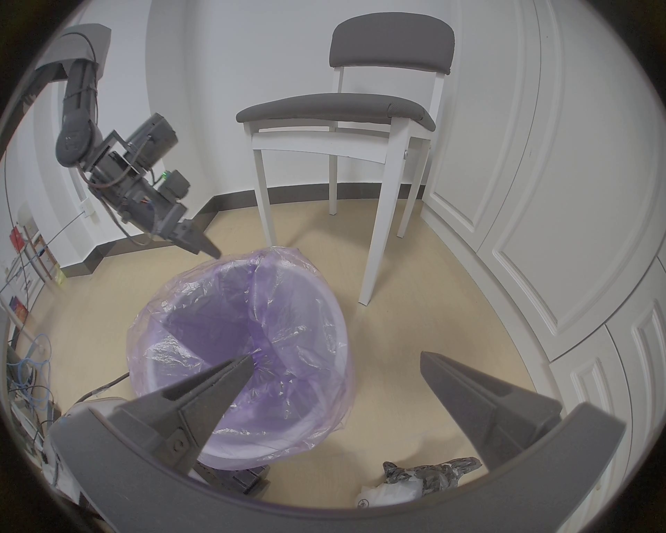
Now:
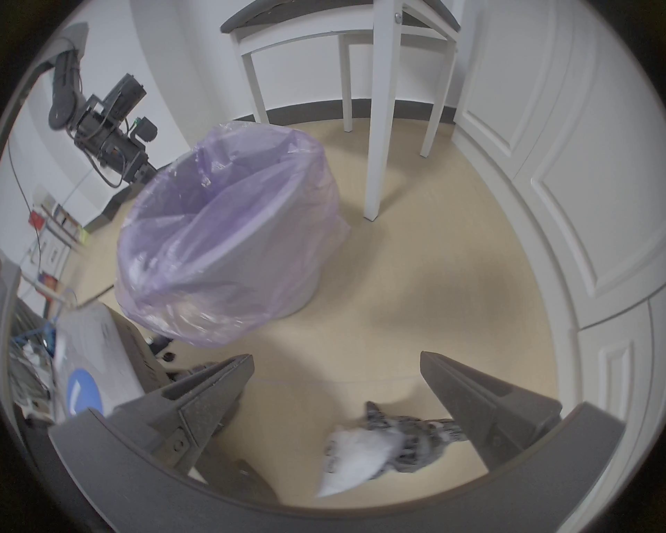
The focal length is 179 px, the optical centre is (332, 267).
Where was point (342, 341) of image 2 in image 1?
[356, 416]
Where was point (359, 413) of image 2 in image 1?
[380, 472]
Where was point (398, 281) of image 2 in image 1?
[394, 357]
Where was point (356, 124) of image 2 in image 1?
[340, 207]
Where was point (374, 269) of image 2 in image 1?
[373, 349]
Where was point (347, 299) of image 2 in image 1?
[354, 379]
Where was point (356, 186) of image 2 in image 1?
[347, 272]
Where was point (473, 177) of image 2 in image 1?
[443, 251]
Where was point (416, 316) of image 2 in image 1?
[413, 385]
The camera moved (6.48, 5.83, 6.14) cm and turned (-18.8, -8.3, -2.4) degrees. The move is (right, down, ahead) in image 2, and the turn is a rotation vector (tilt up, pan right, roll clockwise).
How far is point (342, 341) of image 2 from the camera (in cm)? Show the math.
Match in image 1: (356, 416)
Lens distortion: too large to triangulate
Depth by eye ≈ 29.4 cm
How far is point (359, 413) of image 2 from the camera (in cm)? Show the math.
Match in image 1: (380, 472)
Lens distortion: too large to triangulate
Depth by eye ≈ 23.3 cm
